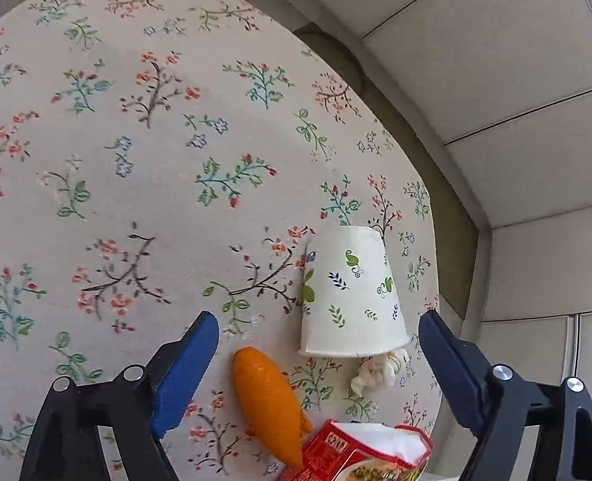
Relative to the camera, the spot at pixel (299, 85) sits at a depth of 20.2 cm.
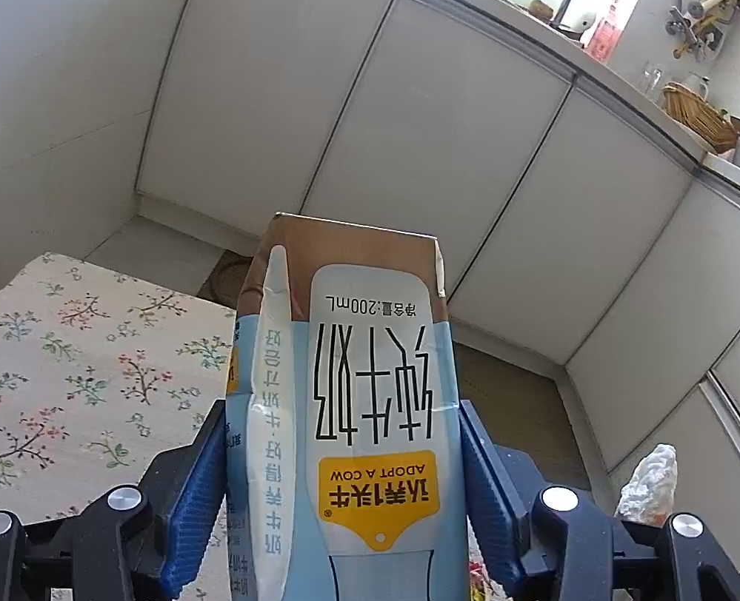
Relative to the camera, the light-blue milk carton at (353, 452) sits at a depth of 10.7 cm.
